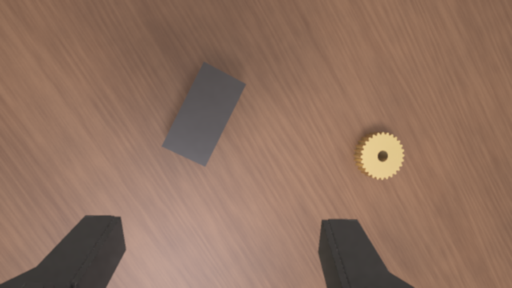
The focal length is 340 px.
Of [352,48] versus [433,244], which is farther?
[433,244]

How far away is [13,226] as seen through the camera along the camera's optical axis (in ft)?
0.67

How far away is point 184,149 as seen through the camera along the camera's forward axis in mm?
200

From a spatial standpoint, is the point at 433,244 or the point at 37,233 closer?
the point at 37,233

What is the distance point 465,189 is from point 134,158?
0.25 m

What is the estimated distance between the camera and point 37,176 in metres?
0.21

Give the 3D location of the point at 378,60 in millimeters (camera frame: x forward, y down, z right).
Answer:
(241, -60, 87)

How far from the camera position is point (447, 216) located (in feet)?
0.85

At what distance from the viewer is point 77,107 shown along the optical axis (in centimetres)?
20.7

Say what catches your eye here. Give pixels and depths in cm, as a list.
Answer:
- gear (385, 158): 23.8 cm
- block (204, 114): 20.1 cm

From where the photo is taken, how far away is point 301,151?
23.5cm

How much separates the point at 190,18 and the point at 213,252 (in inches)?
6.09

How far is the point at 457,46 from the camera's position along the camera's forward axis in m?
0.25

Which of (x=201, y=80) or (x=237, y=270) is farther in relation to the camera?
(x=237, y=270)

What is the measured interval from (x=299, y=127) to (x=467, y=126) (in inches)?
5.27

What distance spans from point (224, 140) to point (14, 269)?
0.496 feet

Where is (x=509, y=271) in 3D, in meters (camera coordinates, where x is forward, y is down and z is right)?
(0.274, 0.103, 0.207)

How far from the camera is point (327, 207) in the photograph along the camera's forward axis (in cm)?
24.2
